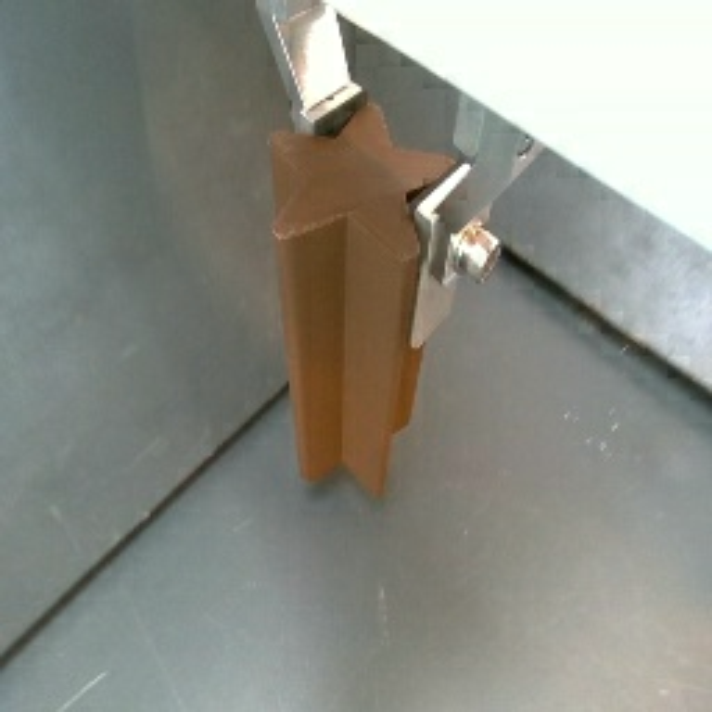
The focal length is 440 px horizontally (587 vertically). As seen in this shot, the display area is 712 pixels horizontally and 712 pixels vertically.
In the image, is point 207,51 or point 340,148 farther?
point 207,51

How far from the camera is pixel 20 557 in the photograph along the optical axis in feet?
0.548

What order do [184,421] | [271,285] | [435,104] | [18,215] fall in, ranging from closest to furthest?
[18,215]
[184,421]
[271,285]
[435,104]

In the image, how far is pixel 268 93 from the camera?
0.720 feet

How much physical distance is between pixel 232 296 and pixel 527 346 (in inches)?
6.48

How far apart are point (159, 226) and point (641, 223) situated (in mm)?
251

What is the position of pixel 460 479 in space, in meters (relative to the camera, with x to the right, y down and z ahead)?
(0.054, 0.044, 0.210)

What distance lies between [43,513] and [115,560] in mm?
34

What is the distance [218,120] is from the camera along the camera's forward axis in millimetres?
206

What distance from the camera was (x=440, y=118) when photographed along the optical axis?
277mm

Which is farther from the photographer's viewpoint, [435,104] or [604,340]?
[435,104]

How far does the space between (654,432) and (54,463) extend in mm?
281

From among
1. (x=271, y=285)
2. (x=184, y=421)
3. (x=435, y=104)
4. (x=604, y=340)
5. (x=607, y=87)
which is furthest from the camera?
(x=435, y=104)

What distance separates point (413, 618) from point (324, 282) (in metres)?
0.116

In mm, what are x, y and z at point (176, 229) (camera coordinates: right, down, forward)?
(-77, -44, 196)

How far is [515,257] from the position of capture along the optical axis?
27.8cm

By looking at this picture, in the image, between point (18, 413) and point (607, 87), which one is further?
point (18, 413)

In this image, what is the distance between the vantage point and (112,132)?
18.2 centimetres

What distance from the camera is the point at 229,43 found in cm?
20.8

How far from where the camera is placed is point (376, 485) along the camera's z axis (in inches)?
7.25

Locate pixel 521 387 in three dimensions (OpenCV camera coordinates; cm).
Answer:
(9.4, 1.2, 23.6)

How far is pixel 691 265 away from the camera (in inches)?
8.96

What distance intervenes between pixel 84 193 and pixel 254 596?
14.4 centimetres
